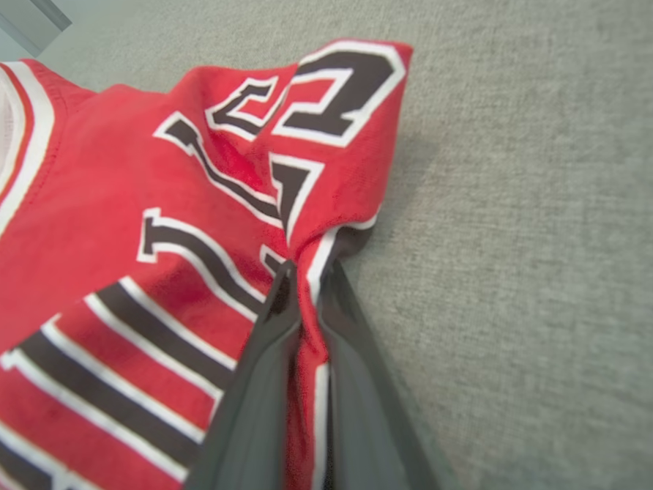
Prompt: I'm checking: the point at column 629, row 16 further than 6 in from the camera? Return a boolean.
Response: false

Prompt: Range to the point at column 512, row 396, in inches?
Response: It's 2.9 in away.

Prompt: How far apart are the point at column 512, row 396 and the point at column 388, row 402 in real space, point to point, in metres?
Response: The distance is about 0.029 m.

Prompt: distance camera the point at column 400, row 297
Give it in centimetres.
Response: Roughly 9.0 cm from the viewpoint.

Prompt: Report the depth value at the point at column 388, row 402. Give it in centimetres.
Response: Approximately 6.2 cm.

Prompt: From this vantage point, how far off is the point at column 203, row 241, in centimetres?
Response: About 9.0 cm.

